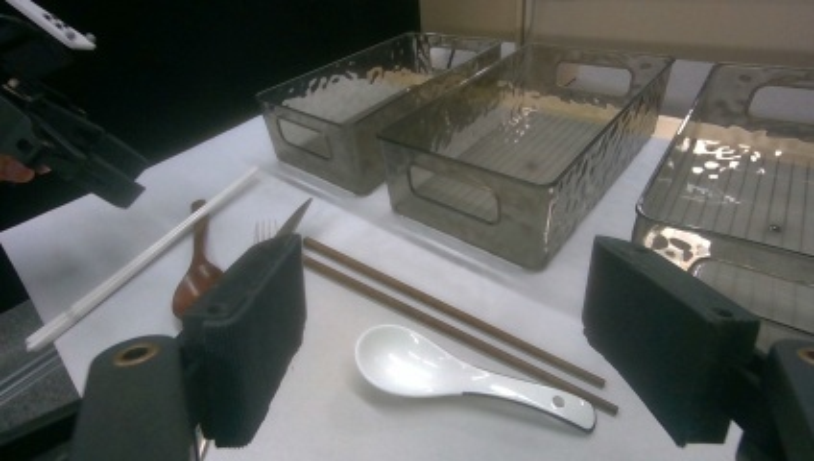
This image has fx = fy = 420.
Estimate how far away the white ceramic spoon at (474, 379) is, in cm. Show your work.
Real size ≈ 13.3 cm
Opposite edges: (356, 350), (593, 409)
Size in pixels = √((593 - 356)² + (409 - 350)²) = 244 px
Depth = focal length × real size / size in pixels = 420 × 13.3 / 244 = 22.9 cm
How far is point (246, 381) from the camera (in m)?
0.070
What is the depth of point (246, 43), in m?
1.257
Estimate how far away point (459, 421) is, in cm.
22.9
